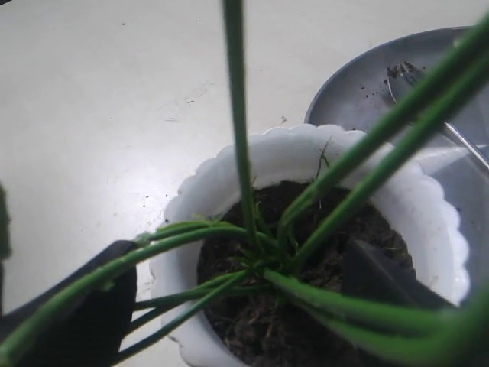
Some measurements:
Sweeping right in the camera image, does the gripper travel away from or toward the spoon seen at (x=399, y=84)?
toward

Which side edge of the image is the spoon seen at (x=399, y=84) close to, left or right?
right

